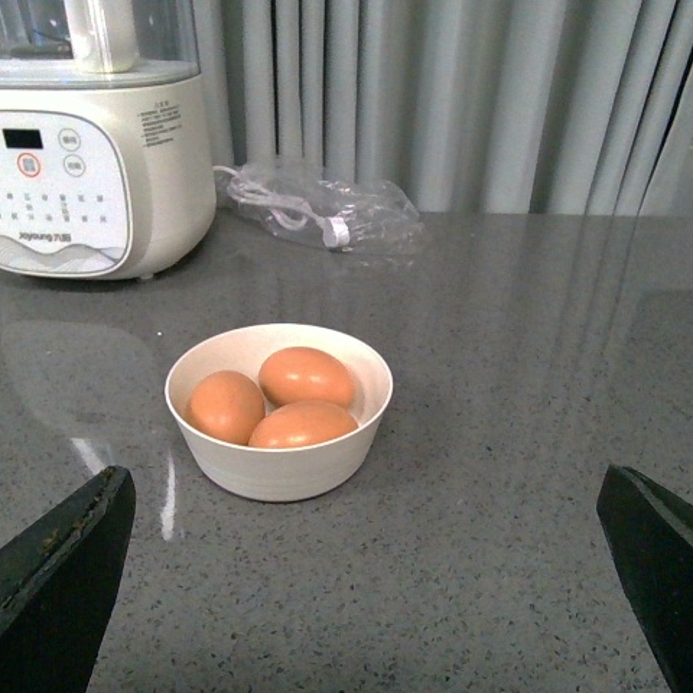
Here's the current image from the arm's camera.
Need the left-right offset of the round white bowl at (280,465) wrt the fingertips. Answer in centimeters. Number only. Use signs: + is right.

-2.1

How far ahead, along the approach direction, is the round white bowl at (280,465) from the gripper fingers? Answer in centimeters. Number only.

12.6

